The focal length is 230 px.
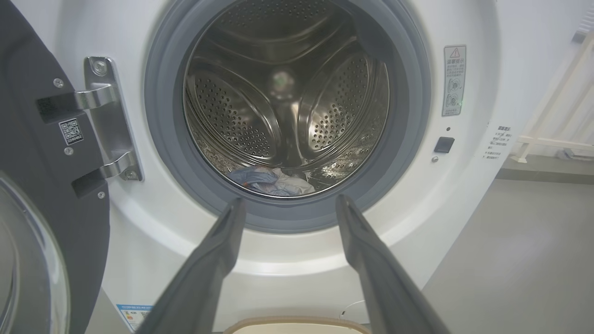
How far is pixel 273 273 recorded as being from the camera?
366 mm

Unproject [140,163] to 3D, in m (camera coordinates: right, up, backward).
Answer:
(-0.184, -0.003, -0.264)

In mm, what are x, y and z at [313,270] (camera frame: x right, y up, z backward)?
(28, -180, -372)

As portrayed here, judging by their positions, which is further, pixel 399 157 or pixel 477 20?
pixel 399 157

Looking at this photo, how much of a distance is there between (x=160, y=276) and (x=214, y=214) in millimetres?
150

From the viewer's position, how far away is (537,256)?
0.721 m

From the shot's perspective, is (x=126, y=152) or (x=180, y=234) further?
(x=180, y=234)

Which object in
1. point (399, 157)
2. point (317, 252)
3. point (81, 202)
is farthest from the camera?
point (317, 252)

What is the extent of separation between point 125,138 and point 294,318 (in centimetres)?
37.5

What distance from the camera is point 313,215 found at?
13.63 inches

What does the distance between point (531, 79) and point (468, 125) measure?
78 mm

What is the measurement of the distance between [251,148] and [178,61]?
36.6cm

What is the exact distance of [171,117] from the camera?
242mm

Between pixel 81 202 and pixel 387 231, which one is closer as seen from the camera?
pixel 81 202

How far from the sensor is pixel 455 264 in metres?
0.677

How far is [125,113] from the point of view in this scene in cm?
23.3

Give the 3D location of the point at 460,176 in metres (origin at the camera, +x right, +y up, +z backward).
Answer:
(0.222, -0.020, -0.301)

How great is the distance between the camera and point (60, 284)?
5.56 inches

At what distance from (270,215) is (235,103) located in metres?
0.309

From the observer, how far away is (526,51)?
0.223m

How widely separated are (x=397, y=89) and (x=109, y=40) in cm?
30.3

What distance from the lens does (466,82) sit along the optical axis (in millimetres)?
251

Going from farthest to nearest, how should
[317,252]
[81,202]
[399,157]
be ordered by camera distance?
1. [317,252]
2. [399,157]
3. [81,202]
